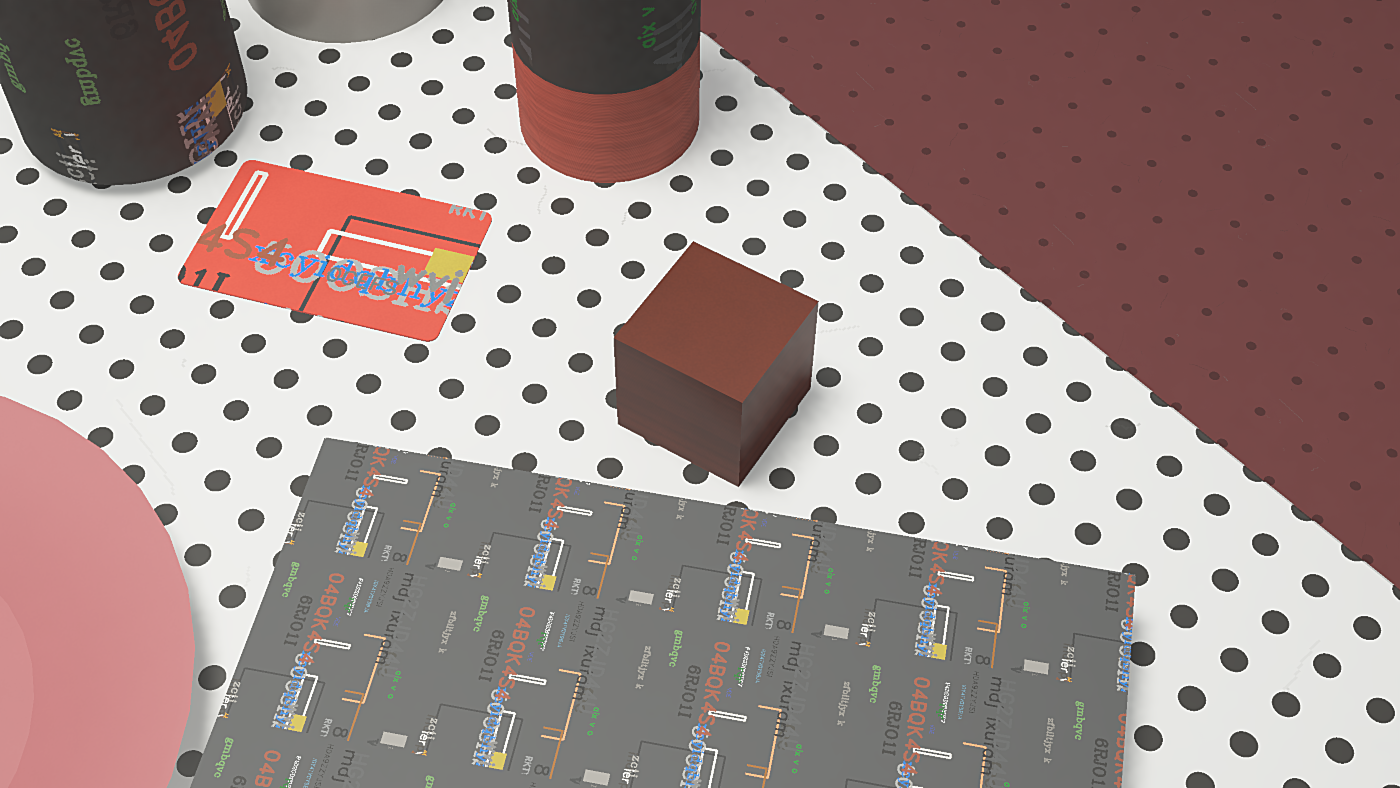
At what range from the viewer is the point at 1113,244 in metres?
1.787

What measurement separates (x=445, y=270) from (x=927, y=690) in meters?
0.208

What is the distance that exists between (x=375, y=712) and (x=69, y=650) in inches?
3.54

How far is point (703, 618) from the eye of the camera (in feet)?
1.584

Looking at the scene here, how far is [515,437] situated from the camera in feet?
1.782

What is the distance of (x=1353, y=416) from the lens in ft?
5.478

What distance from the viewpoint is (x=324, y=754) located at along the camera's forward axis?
1.508 feet

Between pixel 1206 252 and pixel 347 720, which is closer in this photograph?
pixel 347 720

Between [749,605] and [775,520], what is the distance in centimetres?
2.7

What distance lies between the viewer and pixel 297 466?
0.537 metres

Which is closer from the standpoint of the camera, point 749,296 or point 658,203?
point 749,296

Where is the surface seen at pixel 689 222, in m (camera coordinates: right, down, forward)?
(-0.003, -0.055, 0.593)

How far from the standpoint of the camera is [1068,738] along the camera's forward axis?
46.4cm

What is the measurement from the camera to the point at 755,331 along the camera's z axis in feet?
1.687

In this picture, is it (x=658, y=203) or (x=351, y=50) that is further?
(x=351, y=50)

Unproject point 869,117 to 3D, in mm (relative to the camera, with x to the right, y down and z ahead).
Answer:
(172, -280, 1885)

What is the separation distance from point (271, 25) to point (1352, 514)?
122.1 cm
